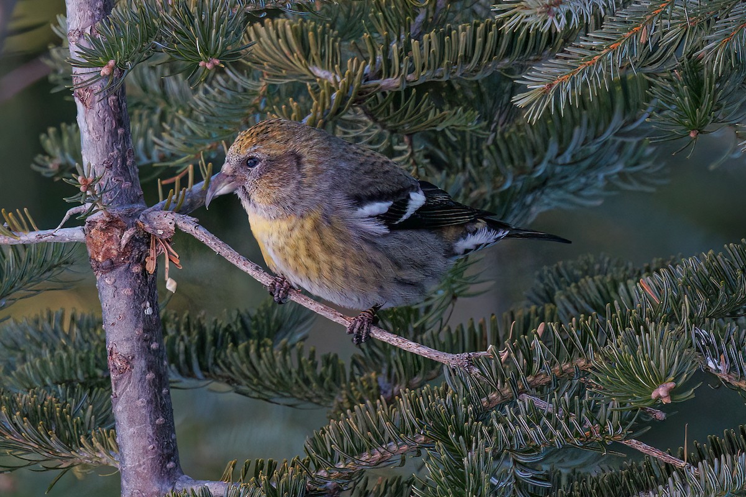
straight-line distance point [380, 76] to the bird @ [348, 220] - 8.6 centimeters
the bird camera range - 44.2 centimeters
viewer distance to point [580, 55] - 33.2 centimeters
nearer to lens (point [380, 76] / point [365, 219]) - Point [380, 76]
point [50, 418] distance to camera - 36.1 centimeters
